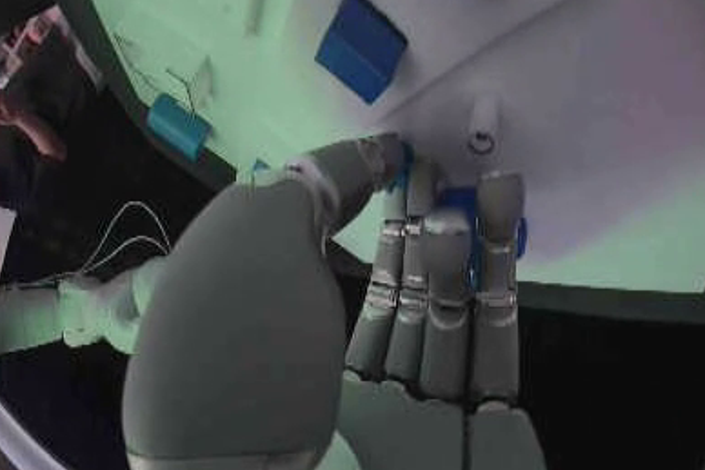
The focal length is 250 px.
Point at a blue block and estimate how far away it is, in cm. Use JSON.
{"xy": [360, 46], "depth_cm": 5.9}
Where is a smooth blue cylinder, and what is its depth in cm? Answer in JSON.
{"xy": [182, 127], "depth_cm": 19.2}
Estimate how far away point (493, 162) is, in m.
0.093
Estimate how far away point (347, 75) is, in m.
0.065
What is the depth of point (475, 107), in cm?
7.3
